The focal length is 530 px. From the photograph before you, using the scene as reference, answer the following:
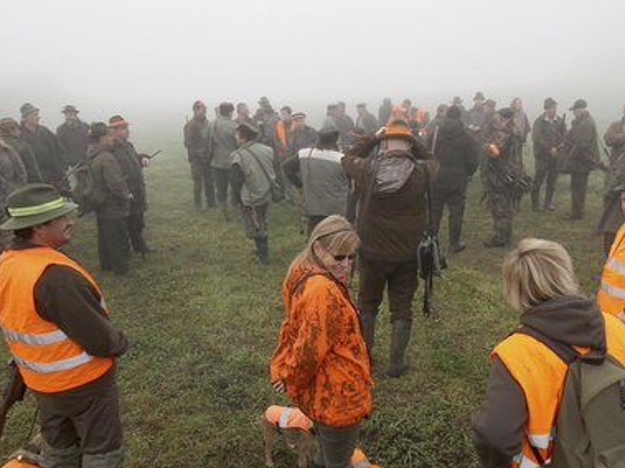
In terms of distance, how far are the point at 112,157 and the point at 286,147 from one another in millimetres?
6160

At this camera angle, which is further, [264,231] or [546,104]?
[546,104]

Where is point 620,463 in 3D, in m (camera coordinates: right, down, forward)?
(1.15, 0.86, 2.18)

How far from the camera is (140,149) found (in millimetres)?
28666

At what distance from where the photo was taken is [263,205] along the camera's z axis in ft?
29.6

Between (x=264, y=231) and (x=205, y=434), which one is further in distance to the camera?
(x=264, y=231)

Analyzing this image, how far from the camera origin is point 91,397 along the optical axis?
311 centimetres

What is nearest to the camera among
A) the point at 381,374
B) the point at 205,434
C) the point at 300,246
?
the point at 205,434

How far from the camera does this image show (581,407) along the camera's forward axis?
2.21 metres

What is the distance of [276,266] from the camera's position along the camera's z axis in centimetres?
896

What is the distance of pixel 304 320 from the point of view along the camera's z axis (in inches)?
123

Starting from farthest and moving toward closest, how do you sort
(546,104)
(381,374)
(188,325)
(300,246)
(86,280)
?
(546,104) > (300,246) > (188,325) > (381,374) > (86,280)

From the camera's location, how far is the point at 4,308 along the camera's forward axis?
2942 millimetres

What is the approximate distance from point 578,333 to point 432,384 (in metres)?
3.42

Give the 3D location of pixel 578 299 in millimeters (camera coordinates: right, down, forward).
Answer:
(1086, 267, 2356)

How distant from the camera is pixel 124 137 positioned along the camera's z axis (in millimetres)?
8724

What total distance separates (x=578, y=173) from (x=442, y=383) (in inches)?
294

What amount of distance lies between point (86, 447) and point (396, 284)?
10.5 ft

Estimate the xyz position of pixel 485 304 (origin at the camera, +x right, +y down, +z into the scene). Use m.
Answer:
(2.23, 0.91, 7.29)

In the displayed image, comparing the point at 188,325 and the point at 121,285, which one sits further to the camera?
the point at 121,285

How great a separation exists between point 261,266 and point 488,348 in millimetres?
4008

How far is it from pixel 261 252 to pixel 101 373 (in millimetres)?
5991

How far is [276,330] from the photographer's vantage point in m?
6.67
